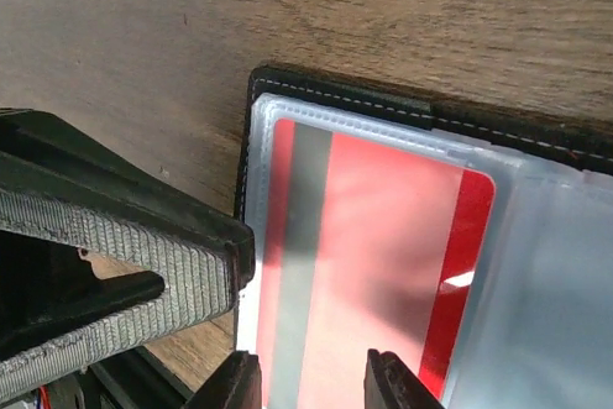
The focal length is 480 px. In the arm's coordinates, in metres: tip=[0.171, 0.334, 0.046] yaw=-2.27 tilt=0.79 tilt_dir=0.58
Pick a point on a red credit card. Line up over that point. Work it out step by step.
Red credit card: at (375, 237)
Spot straight below the gripper: (378, 341)
Offset right in the image ≈ -0.002 m
Offset up in the image ≈ 0.024 m
Image right, in the arm's axes = (cos(yaw), sin(yaw)) = (cos(-2.27), sin(-2.27)) = (-0.644, -0.765)
Image up, in the arm's axes = (-sin(yaw), cos(yaw)) = (0.765, -0.644)
Move = offset right × image right + offset up × image up = -0.002 × (-0.644, -0.765) + 0.024 × (0.765, -0.644) = (0.020, -0.014) m
New position = tip + move = (0.171, 0.334) + (0.020, -0.014) = (0.191, 0.320) m
Length of the move = √(0.020² + (-0.014)²) = 0.024 m
Lined up to begin with (within 0.02 m)? 0.024 ≥ 0.02, so no
